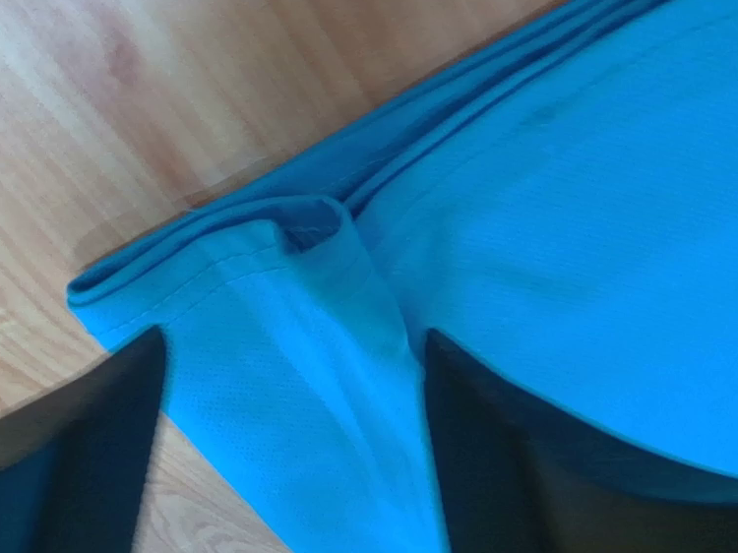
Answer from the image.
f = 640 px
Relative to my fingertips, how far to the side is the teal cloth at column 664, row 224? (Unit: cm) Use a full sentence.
The sideways correction needed to align the end effector with the teal cloth at column 664, row 224 is 10.1 cm right.
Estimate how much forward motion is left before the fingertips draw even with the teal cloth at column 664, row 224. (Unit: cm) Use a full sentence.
The approach depth from the fingertips to the teal cloth at column 664, row 224 is about 3.8 cm.
